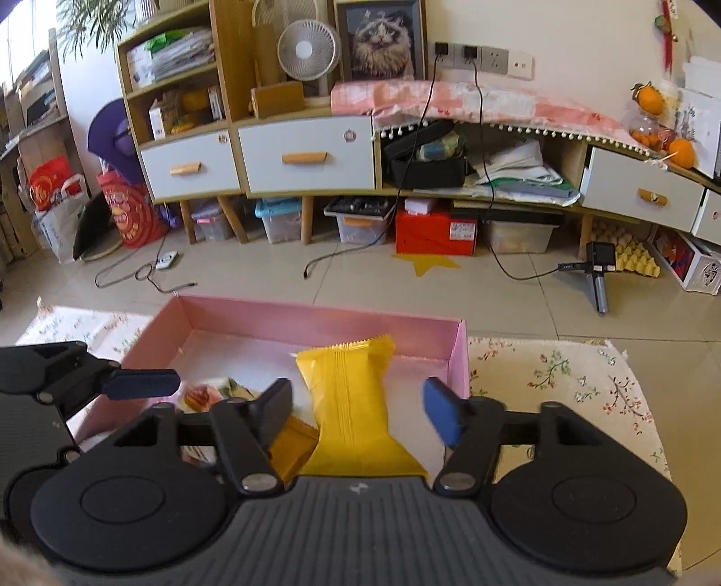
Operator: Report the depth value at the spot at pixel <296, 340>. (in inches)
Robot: 10.9in.
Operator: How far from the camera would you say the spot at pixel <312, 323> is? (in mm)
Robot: 262mm.
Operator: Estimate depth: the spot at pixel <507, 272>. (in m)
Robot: 0.859m.
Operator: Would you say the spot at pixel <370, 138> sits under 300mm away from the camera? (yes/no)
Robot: No.
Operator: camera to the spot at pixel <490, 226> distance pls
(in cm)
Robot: 87.6cm.
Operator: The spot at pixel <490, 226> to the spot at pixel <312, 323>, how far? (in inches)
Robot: 30.6in.
